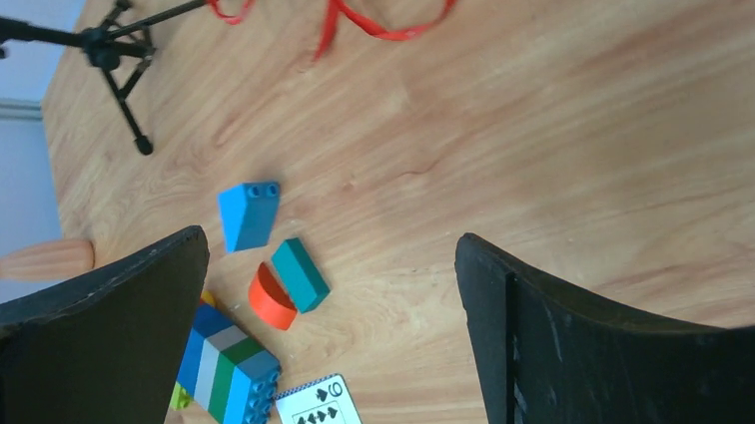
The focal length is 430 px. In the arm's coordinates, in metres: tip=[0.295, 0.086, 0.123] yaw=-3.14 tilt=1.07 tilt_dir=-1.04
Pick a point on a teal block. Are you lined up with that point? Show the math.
Teal block: at (297, 269)
Going straight down, the gripper lands at: (474, 216)
Offset right in the picture ≈ -0.130 m
Offset up in the picture ≈ -0.044 m
Picture right, in the arm's axes = (cos(yaw), sin(yaw)) = (cos(-3.14), sin(-3.14)) = (-1.000, -0.002)
Picture up, in the arm's axes = (-sin(yaw), cos(yaw)) = (0.002, -1.000)
Move = offset right * picture right + offset up * picture up = -0.130 * (-1.000, -0.002) + (-0.044) * (0.002, -1.000) = (0.130, 0.044) m
Goal = tip + move = (0.295, 0.086) + (0.130, 0.044) = (0.425, 0.130) m
Length of the move = sqrt(0.130^2 + 0.044^2) = 0.137 m
Lined up (within 0.02 m)? 0.137 >= 0.02, so no
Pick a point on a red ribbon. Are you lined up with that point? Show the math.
Red ribbon: at (362, 20)
Going straight down, the gripper lands at: (474, 216)
Offset right in the picture ≈ -0.063 m
Offset up in the picture ≈ 0.115 m
Picture right, in the arm's axes = (cos(yaw), sin(yaw)) = (cos(-3.14), sin(-3.14)) = (-1.000, -0.002)
Picture up, in the arm's axes = (-sin(yaw), cos(yaw)) = (0.002, -1.000)
Move = offset right * picture right + offset up * picture up = -0.063 * (-1.000, -0.002) + 0.115 * (0.002, -1.000) = (0.063, -0.115) m
Goal = tip + move = (0.295, 0.086) + (0.063, -0.115) = (0.358, -0.029) m
Length of the move = sqrt(0.063^2 + (-0.115)^2) = 0.131 m
Lined up (within 0.02 m)? 0.131 >= 0.02, so no
